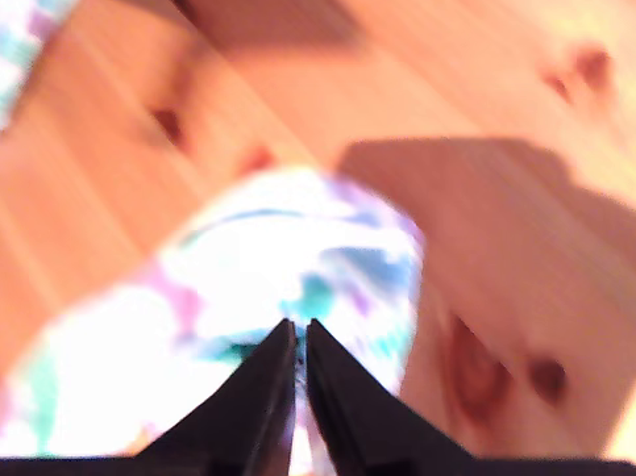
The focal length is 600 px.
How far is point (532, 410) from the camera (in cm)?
22.8
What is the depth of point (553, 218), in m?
0.240
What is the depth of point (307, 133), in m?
0.280
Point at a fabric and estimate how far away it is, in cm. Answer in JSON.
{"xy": [298, 245], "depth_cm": 24.4}
